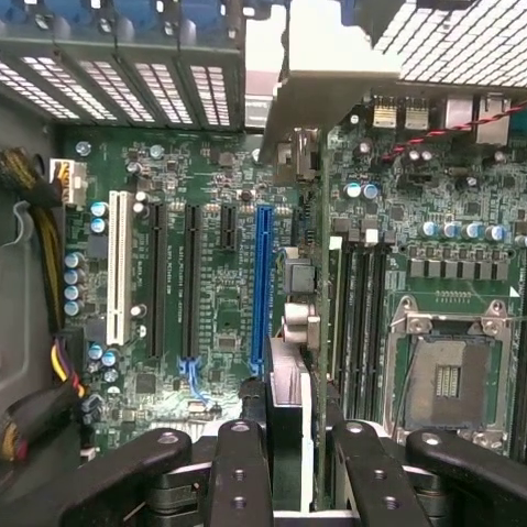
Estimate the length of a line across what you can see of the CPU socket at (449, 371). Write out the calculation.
Physical size ≈ 7.6 cm
Edges: (385, 367), (507, 375)
Apparent size = √((507 - 385)² + (375 - 367)²) = 122 px
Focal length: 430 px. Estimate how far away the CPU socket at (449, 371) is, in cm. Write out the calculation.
Depth = focal length × physical size / apparent size = 430 × 7.6 / 122 = 26.8 cm
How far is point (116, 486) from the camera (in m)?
0.09
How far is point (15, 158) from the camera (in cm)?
18.1
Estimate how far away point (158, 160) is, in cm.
24.9
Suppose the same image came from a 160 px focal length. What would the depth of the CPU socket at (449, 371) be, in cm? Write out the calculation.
Depth = focal length × physical size / apparent size = 160 × 7.6 / 122 = 10.0 cm
